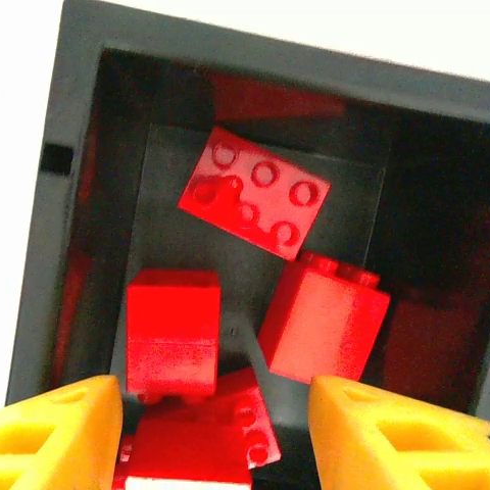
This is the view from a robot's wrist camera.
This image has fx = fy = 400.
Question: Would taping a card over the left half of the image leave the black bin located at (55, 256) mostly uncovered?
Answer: no

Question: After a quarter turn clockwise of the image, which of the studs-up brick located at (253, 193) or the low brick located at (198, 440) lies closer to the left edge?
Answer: the low brick

